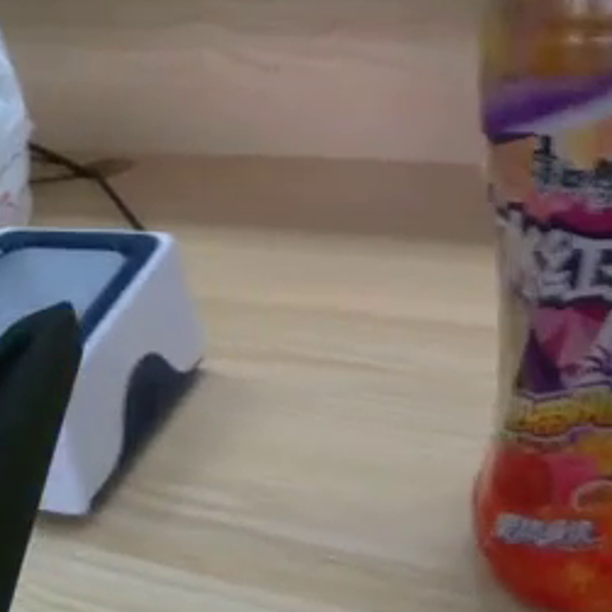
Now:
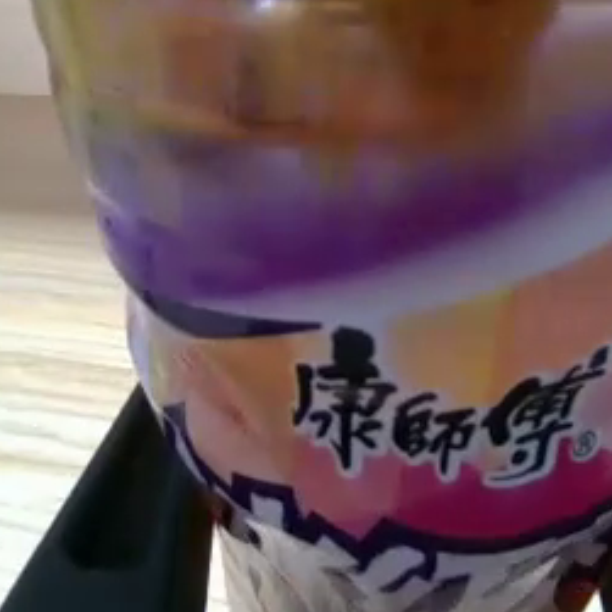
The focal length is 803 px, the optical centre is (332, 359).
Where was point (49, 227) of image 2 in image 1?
[320, 236]
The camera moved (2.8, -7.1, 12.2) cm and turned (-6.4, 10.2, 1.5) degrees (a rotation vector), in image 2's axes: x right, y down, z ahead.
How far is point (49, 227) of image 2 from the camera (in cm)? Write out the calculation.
Same point in image 1: (320, 236)
Lens distortion: small
With the camera's turn undone = (320, 236) rotated by (6.4, -10.2, -1.5) degrees = (168, 141)
Shift in x = 168 - 49 = 119 px
Pixels from centre = 168 - 332 = -164 px
Depth = (focal length * move right - pixels from centre * move ahead) / shift = (803 * 2.8 - (-164) * 12.2) / 119 = (2248.4 - (-2000.8)) / 119 = 4249.2 / 119 = 35.7 cm
